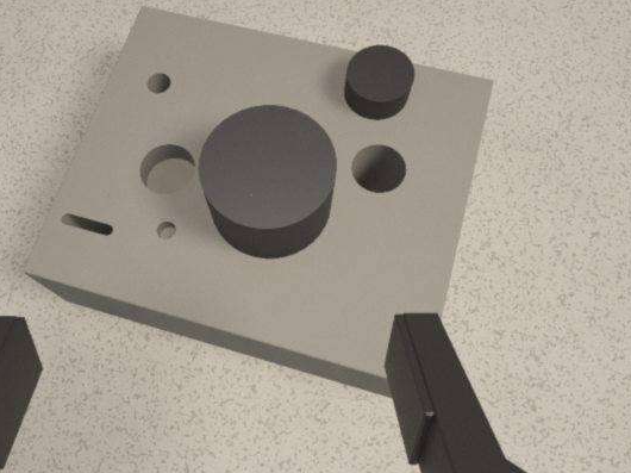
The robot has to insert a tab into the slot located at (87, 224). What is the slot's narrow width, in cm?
0.5

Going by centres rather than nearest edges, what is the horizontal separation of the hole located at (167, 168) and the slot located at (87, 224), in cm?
4.3

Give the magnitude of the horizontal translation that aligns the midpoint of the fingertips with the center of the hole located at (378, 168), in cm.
11.0

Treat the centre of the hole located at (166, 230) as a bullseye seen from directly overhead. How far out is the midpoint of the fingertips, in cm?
7.5

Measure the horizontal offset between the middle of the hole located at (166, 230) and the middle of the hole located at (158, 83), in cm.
7.6

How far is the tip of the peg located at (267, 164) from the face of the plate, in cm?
3.2

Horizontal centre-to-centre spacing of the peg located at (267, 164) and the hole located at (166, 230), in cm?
4.7

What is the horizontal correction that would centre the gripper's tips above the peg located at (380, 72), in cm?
14.5

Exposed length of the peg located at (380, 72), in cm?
1.3

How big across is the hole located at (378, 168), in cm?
2.4

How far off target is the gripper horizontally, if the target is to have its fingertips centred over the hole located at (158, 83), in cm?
14.7

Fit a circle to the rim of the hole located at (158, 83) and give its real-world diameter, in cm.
1.1

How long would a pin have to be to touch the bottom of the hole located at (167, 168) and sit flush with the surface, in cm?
1.2

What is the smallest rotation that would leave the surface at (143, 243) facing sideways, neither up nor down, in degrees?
90

